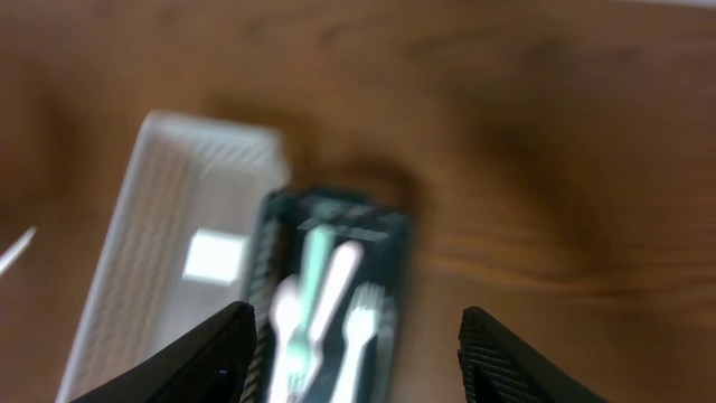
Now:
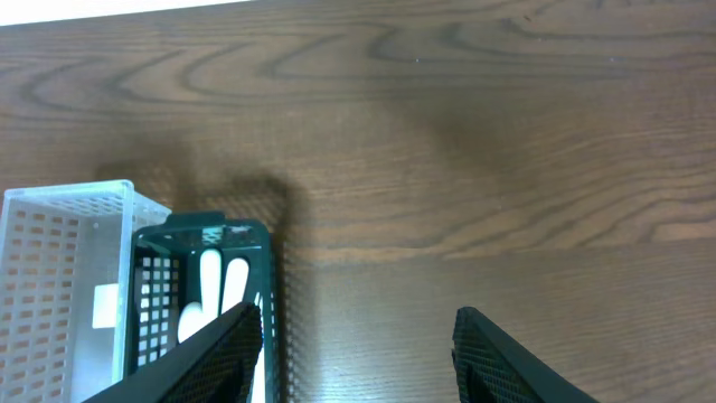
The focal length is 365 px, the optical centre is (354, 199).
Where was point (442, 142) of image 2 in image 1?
[590, 174]
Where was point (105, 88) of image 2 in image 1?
[241, 29]
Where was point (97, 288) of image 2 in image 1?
[197, 235]
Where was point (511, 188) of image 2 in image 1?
[658, 243]
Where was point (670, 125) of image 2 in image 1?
out of view
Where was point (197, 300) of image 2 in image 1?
[296, 274]
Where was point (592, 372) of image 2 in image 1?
out of view
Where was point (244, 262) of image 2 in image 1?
[359, 246]
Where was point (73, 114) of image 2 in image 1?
[203, 48]
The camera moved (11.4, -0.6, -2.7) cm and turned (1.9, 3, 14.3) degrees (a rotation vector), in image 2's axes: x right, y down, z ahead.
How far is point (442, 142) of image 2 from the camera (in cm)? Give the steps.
In image 1: (590, 174)
Lens distortion: small
Corrected for the turn = (590, 174) rotated by (-1.9, -3, -14.3) degrees = (552, 133)
Parallax in x = 552 - 442 = 110 px
Pixels from centre = 552 - 354 = 198 px
Depth = (focal length * move right - pixels from centre * move ahead) / parallax = (365 * 11.4 - 198 * (-2.7)) / 110 = (4161 - (-534.6)) / 110 = 4695.6 / 110 = 42.7 cm
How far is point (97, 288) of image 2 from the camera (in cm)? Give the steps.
In image 1: (197, 235)
Lens distortion: small
Corrected for the turn = (197, 235) rotated by (-1.9, -3, -14.3) degrees = (189, 289)
Parallax in x = 189 - 97 = 92 px
Pixels from centre = 189 - 354 = -165 px
Depth = (focal length * move right - pixels from centre * move ahead) / parallax = (365 * 11.4 - (-165) * (-2.7)) / 92 = (4161 - 445.5) / 92 = 3715.5 / 92 = 40.4 cm
